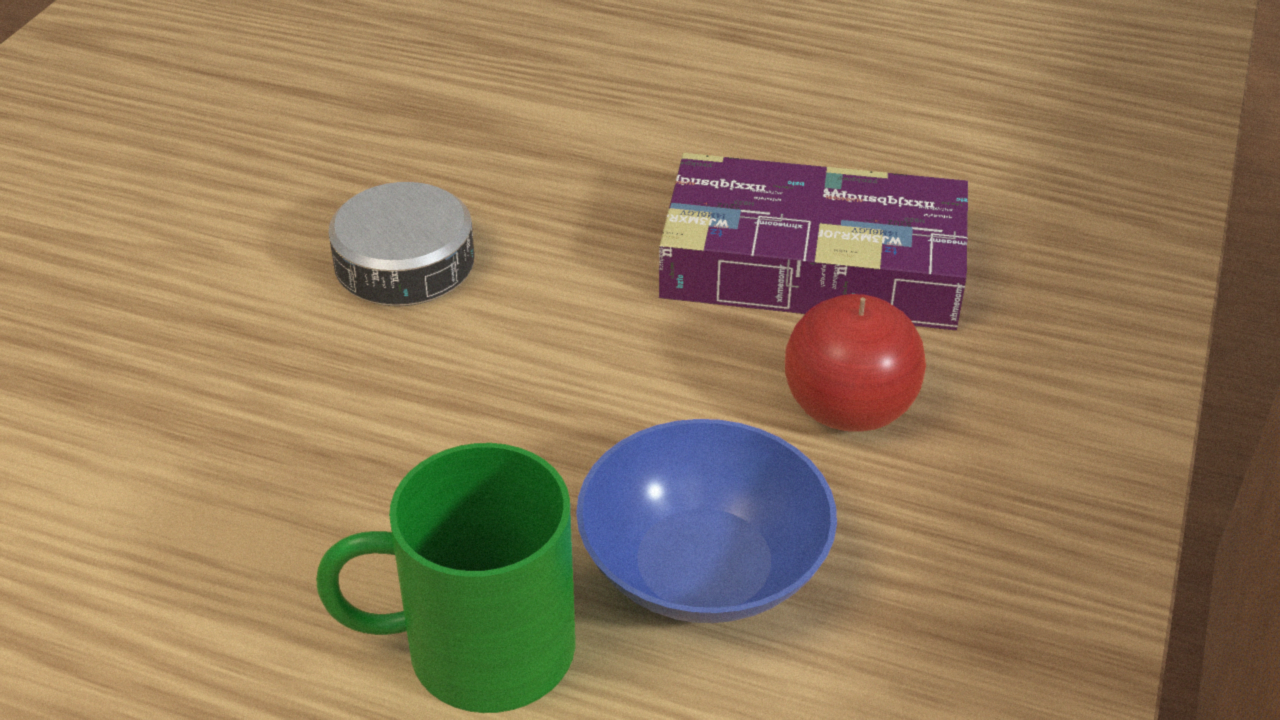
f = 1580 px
- nearer of the can at pixel (402,243) and the mug at pixel (474,615): The mug.
- depth reading for the box at pixel (814,238): 918 mm.
- deeper of the bowl at pixel (706,519) and the point at (1026,162): The point at (1026,162).
- the point at (1261,312) distance from lens: 1886 mm.
- estimated depth of the point at (732,646): 752 mm.
- more remote of the point at (406,588) and the point at (760,334): The point at (760,334).
- the point at (930,547) range from camera: 798 mm.
